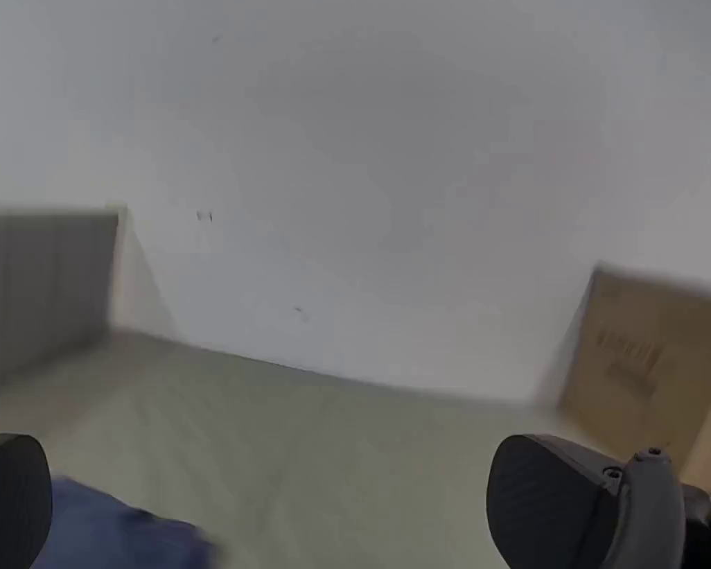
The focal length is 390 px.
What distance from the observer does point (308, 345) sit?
1147 mm

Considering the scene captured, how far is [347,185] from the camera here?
1.084 meters

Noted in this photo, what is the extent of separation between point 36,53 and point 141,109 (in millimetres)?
548

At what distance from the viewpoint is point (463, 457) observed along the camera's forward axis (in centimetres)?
80.6

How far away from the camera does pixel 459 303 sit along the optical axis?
1.163 m

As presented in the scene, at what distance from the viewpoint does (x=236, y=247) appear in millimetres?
1088

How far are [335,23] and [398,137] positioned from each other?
0.394m

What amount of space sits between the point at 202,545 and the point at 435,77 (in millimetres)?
1215

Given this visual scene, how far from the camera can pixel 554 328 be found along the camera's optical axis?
1.206 metres

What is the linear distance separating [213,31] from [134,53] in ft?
0.896

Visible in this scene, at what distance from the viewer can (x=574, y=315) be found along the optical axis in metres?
1.206

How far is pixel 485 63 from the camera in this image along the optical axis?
3.448 ft

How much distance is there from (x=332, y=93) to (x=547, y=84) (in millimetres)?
692

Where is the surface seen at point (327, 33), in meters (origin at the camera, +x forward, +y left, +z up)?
(1.005, 0.052, 0.732)

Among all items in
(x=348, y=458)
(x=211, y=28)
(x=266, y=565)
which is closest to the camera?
(x=266, y=565)

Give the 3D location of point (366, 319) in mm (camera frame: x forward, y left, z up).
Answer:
(1148, -35, -100)

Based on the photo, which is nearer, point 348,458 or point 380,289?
point 348,458

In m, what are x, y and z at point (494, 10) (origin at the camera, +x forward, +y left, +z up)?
(1.022, -0.490, 0.839)

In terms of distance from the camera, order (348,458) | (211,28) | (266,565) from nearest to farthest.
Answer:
(266,565) < (348,458) < (211,28)

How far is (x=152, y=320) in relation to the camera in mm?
1100

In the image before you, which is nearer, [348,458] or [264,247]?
[348,458]

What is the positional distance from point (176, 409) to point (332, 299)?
1.773 feet
